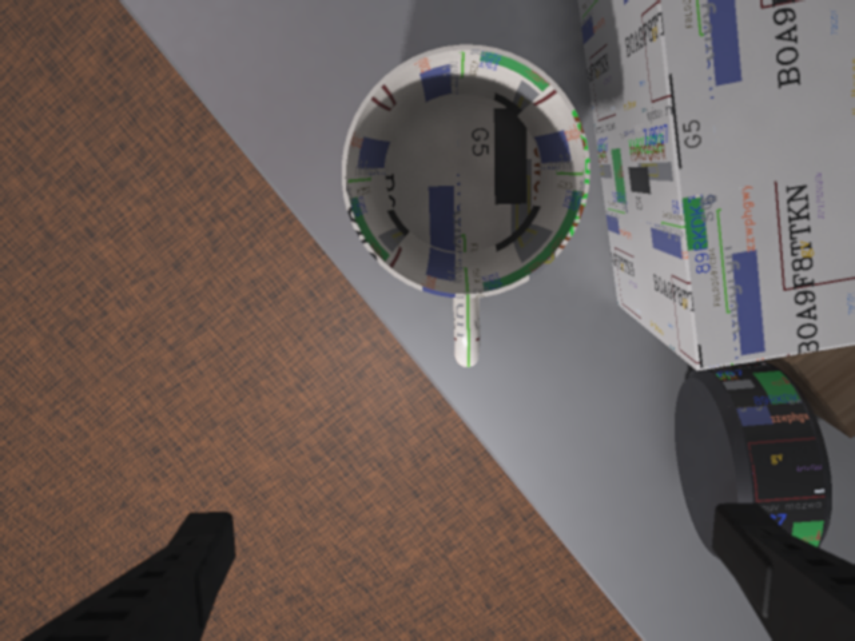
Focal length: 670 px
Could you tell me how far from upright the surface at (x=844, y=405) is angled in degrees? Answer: 90
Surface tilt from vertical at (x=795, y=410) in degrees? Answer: 40
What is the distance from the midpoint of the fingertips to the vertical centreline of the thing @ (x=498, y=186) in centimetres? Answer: 6.8
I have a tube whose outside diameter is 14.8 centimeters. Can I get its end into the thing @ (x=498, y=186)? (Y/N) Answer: N
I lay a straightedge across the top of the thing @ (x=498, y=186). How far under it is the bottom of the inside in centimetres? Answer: 8.0
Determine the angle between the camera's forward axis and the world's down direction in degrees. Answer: 13
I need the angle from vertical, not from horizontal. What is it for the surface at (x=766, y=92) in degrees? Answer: 90
